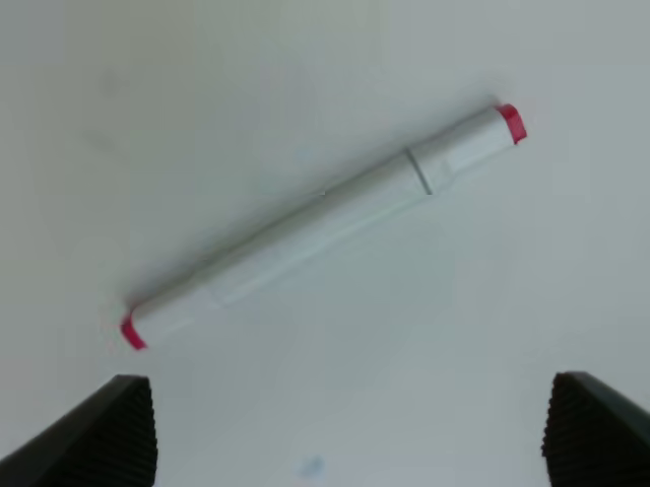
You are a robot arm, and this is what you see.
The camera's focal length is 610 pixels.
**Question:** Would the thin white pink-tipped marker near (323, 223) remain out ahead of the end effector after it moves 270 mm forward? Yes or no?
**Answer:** no

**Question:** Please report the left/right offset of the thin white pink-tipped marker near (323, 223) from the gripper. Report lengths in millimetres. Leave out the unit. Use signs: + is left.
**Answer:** +5

